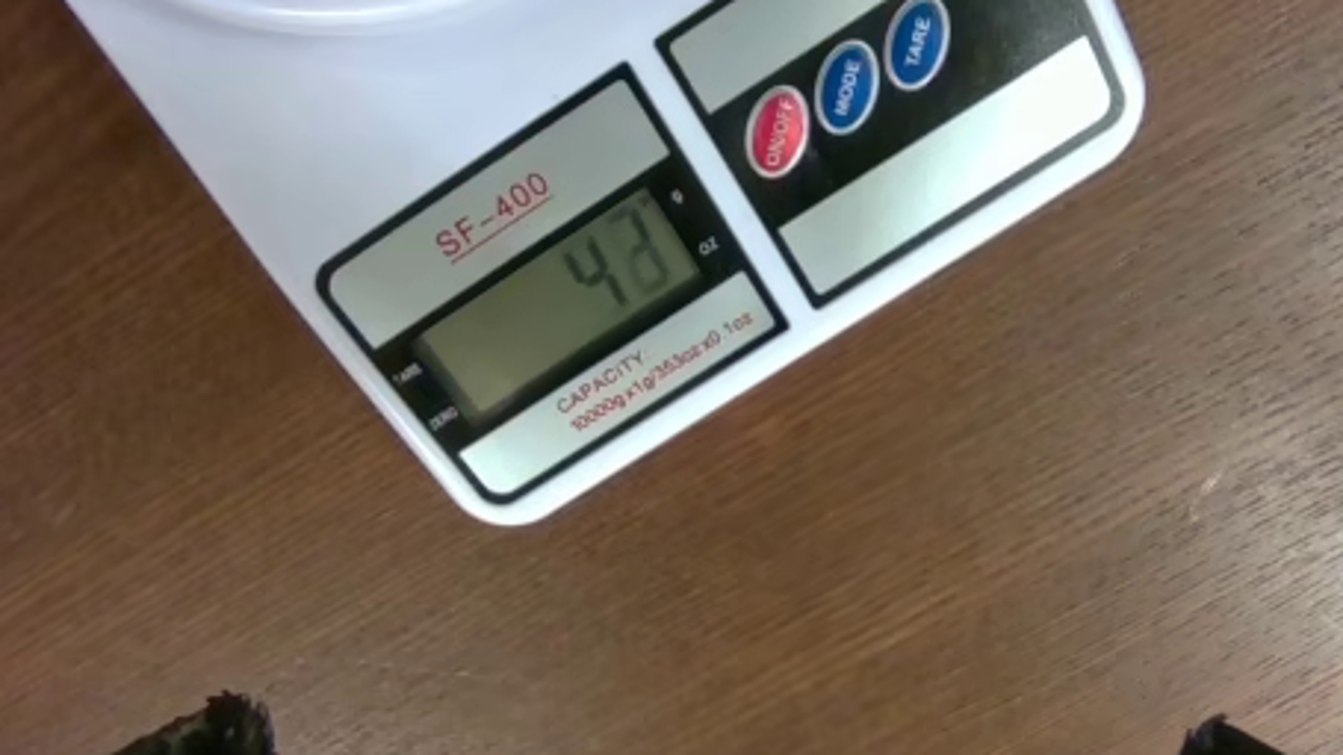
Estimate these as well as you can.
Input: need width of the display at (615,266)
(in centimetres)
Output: 1.9 cm.
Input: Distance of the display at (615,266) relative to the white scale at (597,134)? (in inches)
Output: 0.9 in.
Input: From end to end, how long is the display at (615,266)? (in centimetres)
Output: 5.1 cm.
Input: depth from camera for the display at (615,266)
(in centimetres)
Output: 17.6 cm.
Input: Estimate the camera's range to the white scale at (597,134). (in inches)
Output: 6.6 in.
